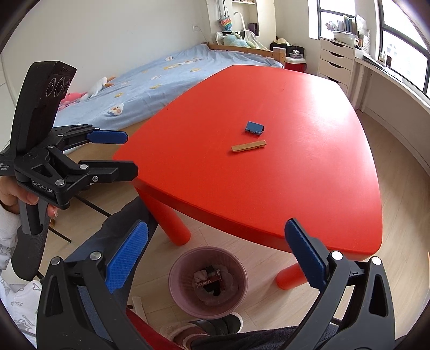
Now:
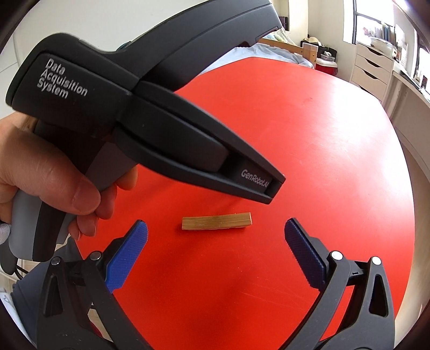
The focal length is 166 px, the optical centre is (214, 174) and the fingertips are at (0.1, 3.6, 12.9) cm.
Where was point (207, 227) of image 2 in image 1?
[245, 148]
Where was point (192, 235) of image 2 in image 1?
[239, 154]
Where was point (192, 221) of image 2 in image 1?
[237, 147]
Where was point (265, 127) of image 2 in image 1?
[258, 107]
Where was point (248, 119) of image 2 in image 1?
[246, 105]
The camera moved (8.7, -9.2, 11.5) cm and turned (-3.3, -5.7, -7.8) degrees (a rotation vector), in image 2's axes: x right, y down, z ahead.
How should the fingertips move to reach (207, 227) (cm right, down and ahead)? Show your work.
Match in image 1: (245, 148)
Lens distortion: small
With the camera's turn undone = (245, 148) rotated by (3.3, 5.7, 7.8) degrees = (267, 143)
Shift in y = 143 − 227 = -84 px
Pixels from centre = 143 − 174 = -31 px
Depth = (focal length × move down − pixels from centre × move ahead) / shift = (166 × (-9.2) − (-31) × 11.5) / (-84) = (-1527.2 − (-356.5)) / (-84) = -1170.7 / (-84) = 13.9 cm
Right of the camera = (x − centre x) × depth / focal length = (207 − 214) × 13.9 / 166 = -0.6 cm
Down from the camera = (y − centre y) × depth / focal length = (227 − 174) × 13.9 / 166 = 4.4 cm
From the fingertips = (right, down, depth) − fingertips = (-0.6, 4.4, 13.9) − (0.1, 3.6, 12.9) = (-0.7, 0.8, 1.0) cm
If I closed now, would that point be between the fingertips? maybe
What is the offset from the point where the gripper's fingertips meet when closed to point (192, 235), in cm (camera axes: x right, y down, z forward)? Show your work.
Match in image 1: (239, 154)
Lens distortion: small
With the camera's turn undone = (239, 154) rotated by (3.3, 5.7, 7.8) degrees = (260, 149)
Shift in y = 149 − 235 = -86 px
Pixels from centre = 149 − 174 = -25 px
Depth = (focal length × move down − pixels from centre × move ahead) / shift = (166 × (-9.2) − (-25) × 11.5) / (-86) = (-1527.2 − (-287.5)) / (-86) = -1239.7 / (-86) = 14.4 cm
Right of the camera ≈ -2.0 cm
Down from the camera ≈ 5.6 cm
From the fingertips = (right, down, depth) − fingertips = (-2.0, 5.6, 14.4) − (0.1, 3.6, 12.9) = (-2.1, 2.0, 1.5) cm
If I closed now, would that point be between the fingertips? no
